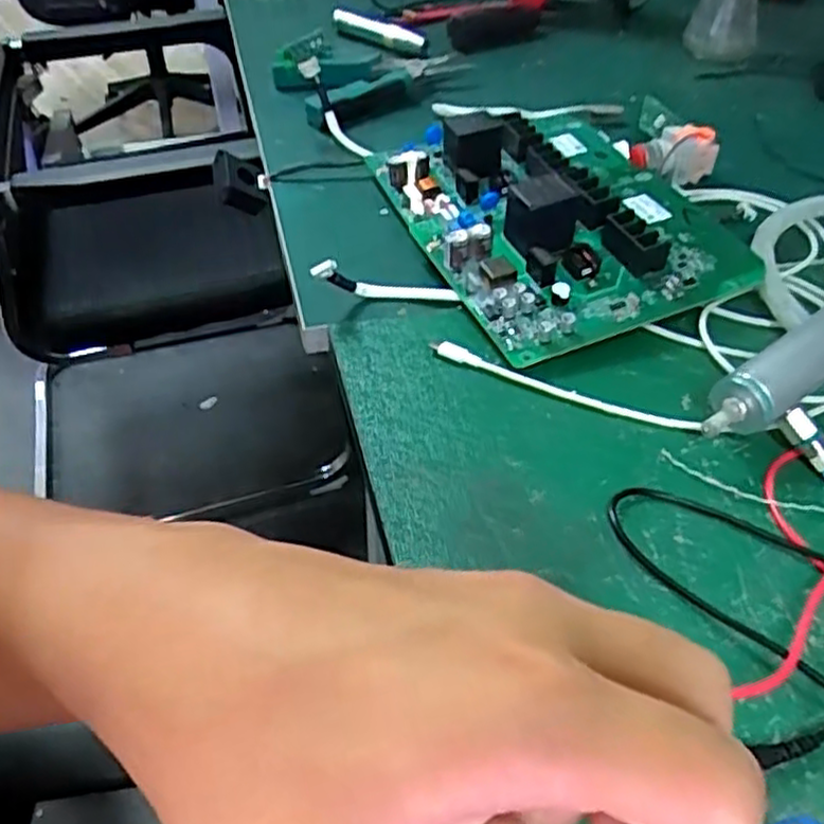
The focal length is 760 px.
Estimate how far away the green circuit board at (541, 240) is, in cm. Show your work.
Edges: (367, 160), (762, 275)
Real span ≈ 28.8 cm
Apparent span = sqrt((762 - 367)^2 + (275 - 160)^2) = 411 px
Depth = focal length * real span / apparent span = 760 * 28.8 / 411 = 53.3 cm
